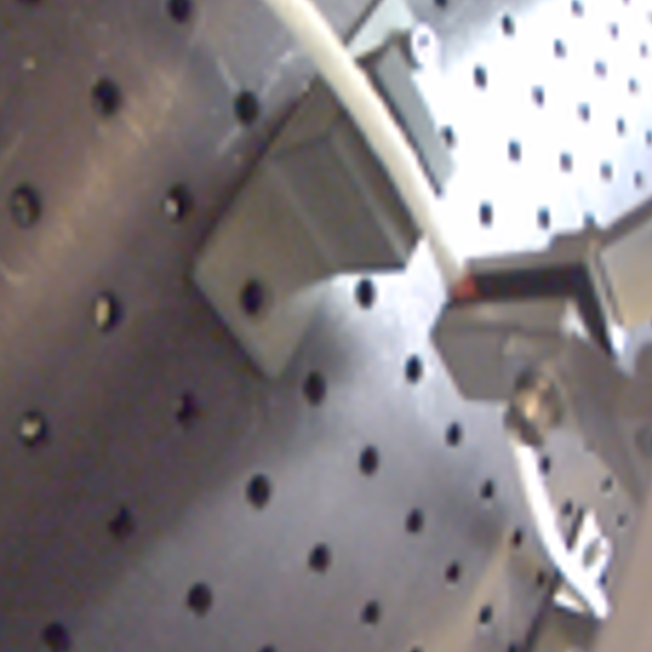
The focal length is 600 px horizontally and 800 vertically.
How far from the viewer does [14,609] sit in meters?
0.11

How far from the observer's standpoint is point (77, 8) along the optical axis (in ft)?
0.38

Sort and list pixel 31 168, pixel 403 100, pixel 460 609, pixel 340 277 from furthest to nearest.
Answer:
pixel 460 609
pixel 340 277
pixel 403 100
pixel 31 168

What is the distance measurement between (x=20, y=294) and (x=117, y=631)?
0.197 ft

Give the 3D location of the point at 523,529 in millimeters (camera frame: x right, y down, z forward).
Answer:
(74, 57, 212)

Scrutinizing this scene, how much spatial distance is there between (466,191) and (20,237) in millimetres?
132

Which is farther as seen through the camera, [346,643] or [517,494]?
[517,494]

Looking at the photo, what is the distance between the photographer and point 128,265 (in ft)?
0.41

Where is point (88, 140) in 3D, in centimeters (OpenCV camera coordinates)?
(-5.0, -2.9, 11.8)

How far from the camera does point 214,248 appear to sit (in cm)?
13.3

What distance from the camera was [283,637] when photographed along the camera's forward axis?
0.494 feet

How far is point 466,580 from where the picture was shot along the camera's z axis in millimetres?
193

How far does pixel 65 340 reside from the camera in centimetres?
11.7

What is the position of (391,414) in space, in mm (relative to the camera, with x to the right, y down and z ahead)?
(19, 19, 170)

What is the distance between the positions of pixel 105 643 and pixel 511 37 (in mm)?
194

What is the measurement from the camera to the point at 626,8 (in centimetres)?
25.9

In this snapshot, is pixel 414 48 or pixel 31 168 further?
pixel 414 48

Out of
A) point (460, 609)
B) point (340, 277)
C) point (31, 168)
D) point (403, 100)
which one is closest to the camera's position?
point (31, 168)

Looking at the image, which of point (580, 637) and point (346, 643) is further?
point (580, 637)

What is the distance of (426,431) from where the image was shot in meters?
0.18

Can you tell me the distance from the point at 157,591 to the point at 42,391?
44 millimetres

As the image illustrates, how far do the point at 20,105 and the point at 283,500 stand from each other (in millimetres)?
94

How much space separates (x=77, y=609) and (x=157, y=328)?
5.0 centimetres
